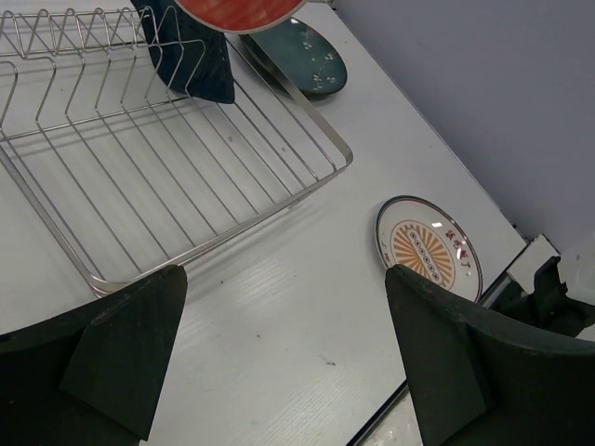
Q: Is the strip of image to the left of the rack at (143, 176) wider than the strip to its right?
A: no
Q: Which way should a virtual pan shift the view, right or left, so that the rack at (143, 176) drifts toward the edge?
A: right
